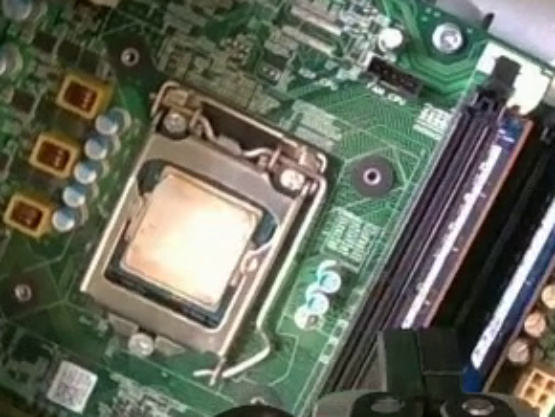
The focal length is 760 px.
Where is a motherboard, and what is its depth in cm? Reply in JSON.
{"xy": [154, 155], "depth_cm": 20.9}
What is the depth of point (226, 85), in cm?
21.1
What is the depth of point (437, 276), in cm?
19.7
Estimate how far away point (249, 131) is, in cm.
21.0
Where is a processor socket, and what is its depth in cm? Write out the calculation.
Pixel: (222, 196)
Opposite edges: (154, 334), (252, 120)
Apparent size = √((252 − 154)² + (334 − 120)²) = 235 px
Real size ≈ 6.7 cm
Depth = focal length × real size ÷ apparent size = 760 × 6.7 ÷ 235 = 21.7 cm
